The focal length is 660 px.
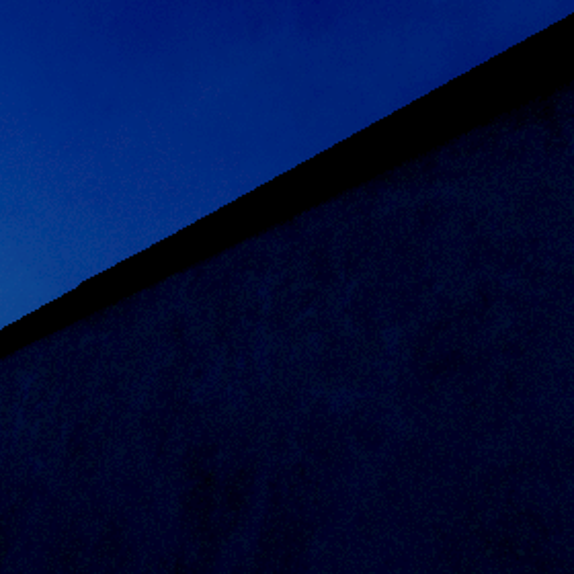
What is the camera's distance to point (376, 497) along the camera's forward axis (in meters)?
2.51

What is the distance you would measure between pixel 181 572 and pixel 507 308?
1813 millimetres

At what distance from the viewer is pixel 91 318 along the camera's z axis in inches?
187

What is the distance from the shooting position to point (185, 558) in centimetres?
295

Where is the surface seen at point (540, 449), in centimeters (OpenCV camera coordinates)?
(79, 54, 225)

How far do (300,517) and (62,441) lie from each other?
2175 millimetres

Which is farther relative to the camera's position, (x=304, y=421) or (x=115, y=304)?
(x=115, y=304)

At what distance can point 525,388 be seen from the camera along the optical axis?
7.84ft

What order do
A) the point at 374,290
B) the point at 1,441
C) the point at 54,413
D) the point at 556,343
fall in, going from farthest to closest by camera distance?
the point at 1,441 > the point at 54,413 > the point at 374,290 > the point at 556,343

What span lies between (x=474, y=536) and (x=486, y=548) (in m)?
0.06

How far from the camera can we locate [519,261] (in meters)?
2.67

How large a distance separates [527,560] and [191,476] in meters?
1.64

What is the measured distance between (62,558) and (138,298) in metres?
1.77

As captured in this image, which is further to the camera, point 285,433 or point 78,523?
point 78,523

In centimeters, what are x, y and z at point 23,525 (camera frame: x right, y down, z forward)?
(-175, 160, 399)

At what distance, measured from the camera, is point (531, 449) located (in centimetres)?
226

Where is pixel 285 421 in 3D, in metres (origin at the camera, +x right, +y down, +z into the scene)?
(-0.02, 0.63, 2.99)

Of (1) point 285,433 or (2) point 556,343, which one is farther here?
(1) point 285,433

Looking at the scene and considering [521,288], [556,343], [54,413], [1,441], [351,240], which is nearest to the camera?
[556,343]

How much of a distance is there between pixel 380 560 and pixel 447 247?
1304 mm

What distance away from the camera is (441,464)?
243 centimetres

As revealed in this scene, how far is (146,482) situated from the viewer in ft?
11.2

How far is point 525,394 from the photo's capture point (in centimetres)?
238
